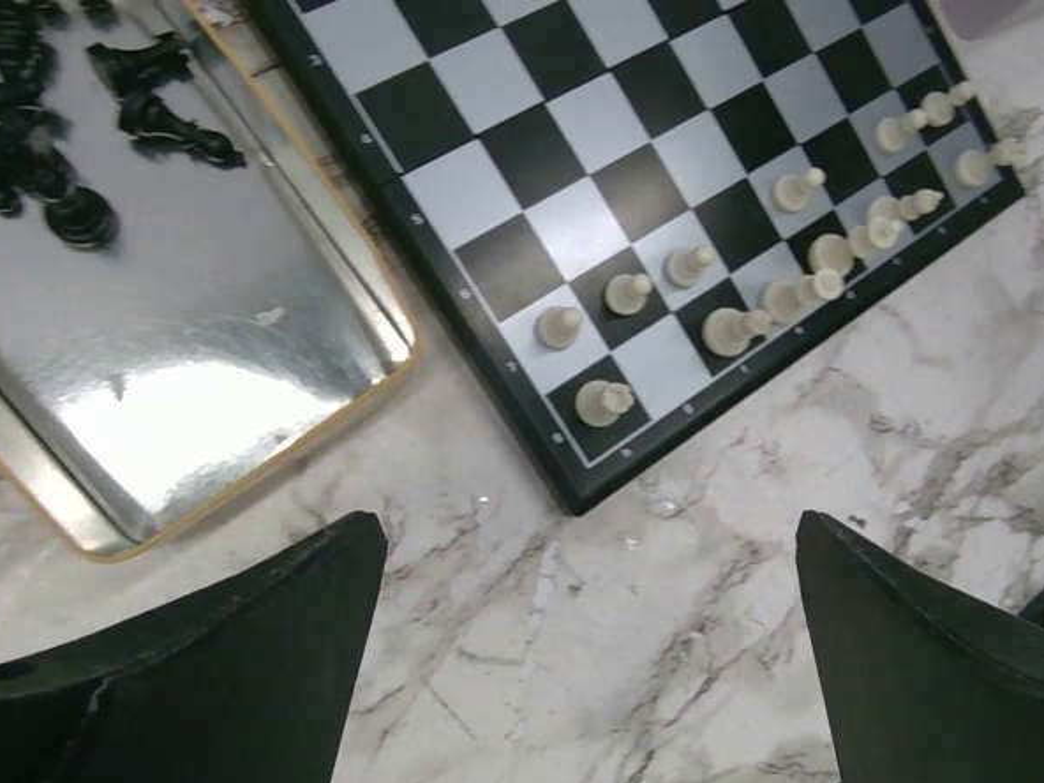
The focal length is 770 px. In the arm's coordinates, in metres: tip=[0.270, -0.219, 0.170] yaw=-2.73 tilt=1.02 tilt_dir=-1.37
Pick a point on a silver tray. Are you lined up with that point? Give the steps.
Silver tray: pixel (136, 365)
Spot straight below the gripper: (468, 523)
Error right in the picture ≈ -0.114 m
Error up in the picture ≈ 0.053 m
Picture right, in the arm's axes = (cos(yaw), sin(yaw)) = (cos(-2.73), sin(-2.73)) = (-0.916, -0.400)
Picture up, in the arm's axes = (-sin(yaw), cos(yaw)) = (0.400, -0.916)
Move = error right × picture right + error up × picture up = -0.114 × (-0.916, -0.400) + 0.053 × (0.400, -0.916) = (0.126, -0.003) m
Goal = tip + move = (0.270, -0.219) + (0.126, -0.003) = (0.396, -0.222) m
Length of the move = √(0.126² + (-0.003)²) = 0.126 m
Lined up (within 0.02 m)? 0.126 ≥ 0.02, so no
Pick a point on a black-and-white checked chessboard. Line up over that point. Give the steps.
Black-and-white checked chessboard: pixel (568, 133)
Spot straight below the gripper: (468, 523)
Error right in the picture ≈ 0.031 m
Error up in the picture ≈ 0.152 m
Picture right, in the arm's axes = (cos(yaw), sin(yaw)) = (cos(-2.73), sin(-2.73)) = (-0.916, -0.400)
Picture up, in the arm's axes = (-sin(yaw), cos(yaw)) = (0.400, -0.916)
Move = error right × picture right + error up × picture up = 0.031 × (-0.916, -0.400) + 0.152 × (0.400, -0.916) = (0.032, -0.152) m
Goal = tip + move = (0.270, -0.219) + (0.032, -0.152) = (0.302, -0.371) m
Length of the move = √(0.032² + (-0.152)²) = 0.155 m
Lined up already (within 0.02 m)? 0.155 ≥ 0.02, so no
